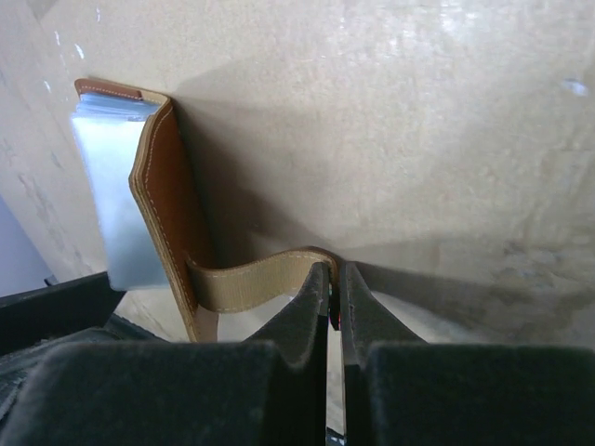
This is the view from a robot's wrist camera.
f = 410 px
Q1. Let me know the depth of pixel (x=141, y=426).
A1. 31 mm

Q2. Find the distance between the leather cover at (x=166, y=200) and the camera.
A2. 168 mm

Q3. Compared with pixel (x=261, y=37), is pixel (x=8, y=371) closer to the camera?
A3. No

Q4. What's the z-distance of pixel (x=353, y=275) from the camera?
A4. 126 mm

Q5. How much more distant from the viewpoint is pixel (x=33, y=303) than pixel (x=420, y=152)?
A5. 120 mm

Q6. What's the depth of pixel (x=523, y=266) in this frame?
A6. 100 mm

